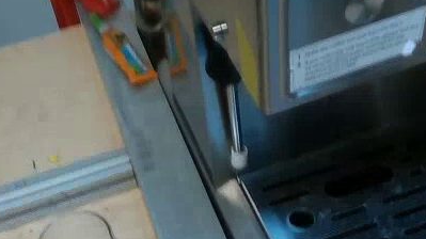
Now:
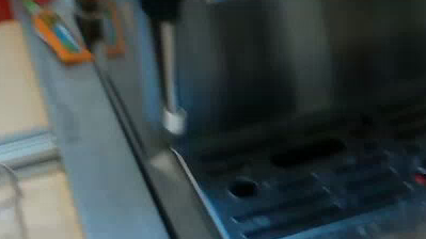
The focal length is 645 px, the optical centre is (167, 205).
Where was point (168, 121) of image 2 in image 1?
[233, 159]
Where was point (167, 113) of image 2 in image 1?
[232, 153]
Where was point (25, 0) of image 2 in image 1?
[92, 16]
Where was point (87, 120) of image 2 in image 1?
[159, 147]
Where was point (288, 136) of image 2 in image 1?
[341, 164]
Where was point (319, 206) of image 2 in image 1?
[370, 237]
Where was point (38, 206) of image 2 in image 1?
[120, 222]
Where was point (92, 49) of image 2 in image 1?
[157, 69]
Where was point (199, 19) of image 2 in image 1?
hidden
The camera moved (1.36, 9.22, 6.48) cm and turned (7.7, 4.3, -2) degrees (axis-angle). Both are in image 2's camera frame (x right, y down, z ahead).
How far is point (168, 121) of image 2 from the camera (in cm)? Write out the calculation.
Same point in image 1: (233, 159)
Lens distortion: small
With the camera's turn undone = (233, 159) rotated by (-7.7, -4.3, 2) degrees = (184, 247)
Shift in y = 247 - 121 = 126 px
Pixels from centre = 247 - 205 = 42 px
Depth = (focal length · move down - pixels from centre · move ahead) / shift = (645 · 9.22 - 42 · 6.48) / 126 = (5946.9 - 272.16) / 126 = 5674.74 / 126 = 45.0 cm
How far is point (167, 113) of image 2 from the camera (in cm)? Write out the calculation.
Same point in image 1: (232, 153)
Lens distortion: small
With the camera's turn undone = (232, 153) rotated by (-7.7, -4.3, 2) degrees = (184, 241)
Shift in y = 241 - 113 = 128 px
Pixels from centre = 241 - 205 = 36 px
Depth = (focal length · move down - pixels from centre · move ahead) / shift = (645 · 9.22 - 36 · 6.48) / 128 = (5946.9 - 233.28) / 128 = 5713.62 / 128 = 44.6 cm
